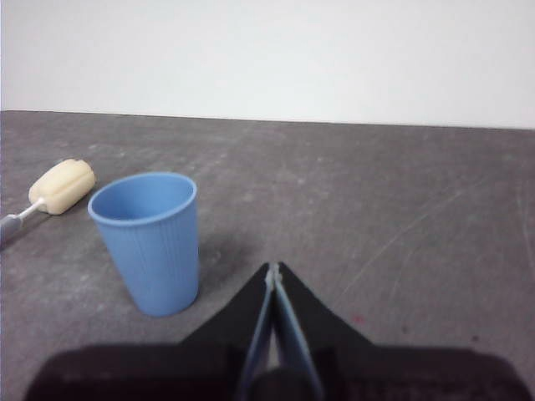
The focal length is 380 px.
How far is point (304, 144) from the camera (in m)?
0.667
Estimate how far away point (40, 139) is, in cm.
74.2
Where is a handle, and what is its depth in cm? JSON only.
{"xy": [10, 223], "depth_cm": 43.0}
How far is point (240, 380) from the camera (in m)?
0.072
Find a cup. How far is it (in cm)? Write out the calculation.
Location: (136, 208)
Opposite edges: (131, 176), (193, 299)
Size in the image = √((193 - 131)² + (299 - 176)²) = 138 px
True size ≈ 11.9 cm
Distance = focal length × true size / size in the image = 380 × 11.9 / 138 = 32.8 cm
